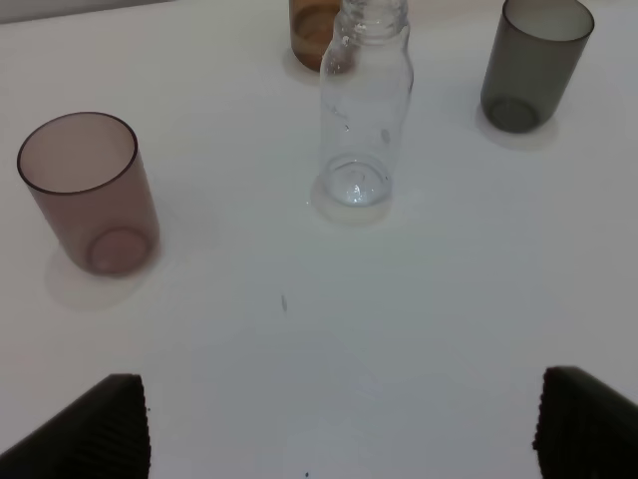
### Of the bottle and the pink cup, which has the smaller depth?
the pink cup

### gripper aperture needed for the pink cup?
around 6.5 centimeters

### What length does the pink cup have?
around 11.2 centimeters

